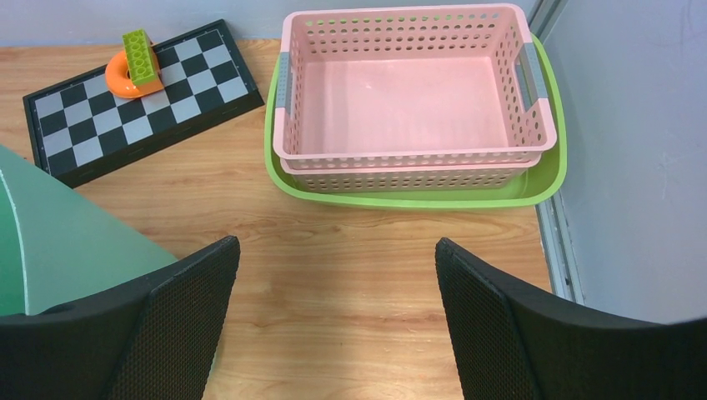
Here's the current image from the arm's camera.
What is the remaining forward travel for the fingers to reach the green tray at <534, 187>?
Approx. 21.2 cm
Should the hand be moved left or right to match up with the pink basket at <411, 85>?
Right
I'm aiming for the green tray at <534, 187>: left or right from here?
Right
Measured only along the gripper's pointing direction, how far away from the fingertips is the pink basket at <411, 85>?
Approx. 36.5 cm
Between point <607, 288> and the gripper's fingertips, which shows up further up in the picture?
The gripper's fingertips
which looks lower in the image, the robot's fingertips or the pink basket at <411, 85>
The robot's fingertips
